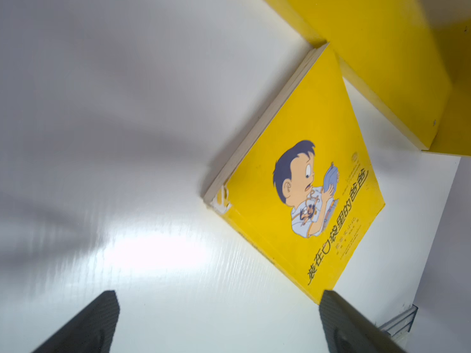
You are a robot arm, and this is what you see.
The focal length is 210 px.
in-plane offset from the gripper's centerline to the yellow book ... 6.1 centimetres to the right, 0.5 centimetres up
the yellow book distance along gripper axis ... 8.6 centimetres
